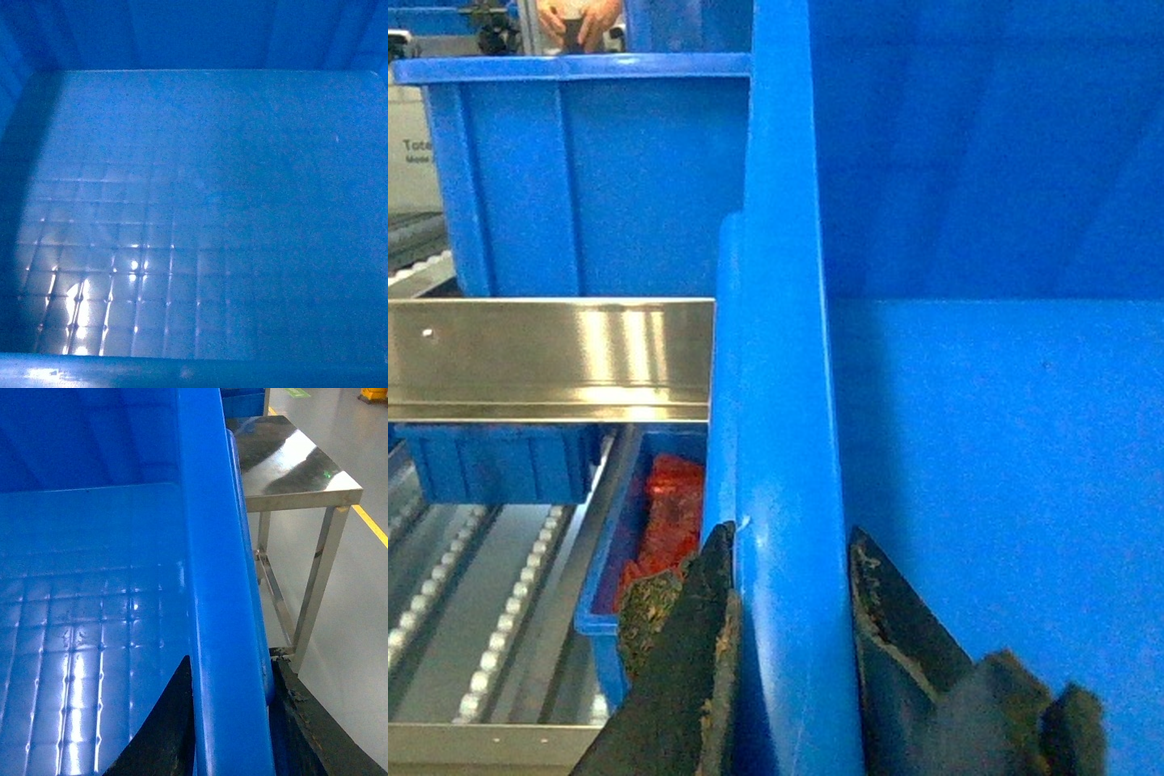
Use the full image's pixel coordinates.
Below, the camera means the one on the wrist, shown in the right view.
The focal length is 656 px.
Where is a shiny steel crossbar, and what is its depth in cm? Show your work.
Pixel: (456, 354)
Edge pixels: (456, 298), (456, 422)
Size in the image = 422 − 298 = 124 px
Physical size ≈ 9.3 cm
Depth = focal length × physical size ÷ size in the image = 656 × 9.3 ÷ 124 = 49.2 cm
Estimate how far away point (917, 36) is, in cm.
19.6
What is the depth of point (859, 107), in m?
0.217
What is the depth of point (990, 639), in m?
0.229
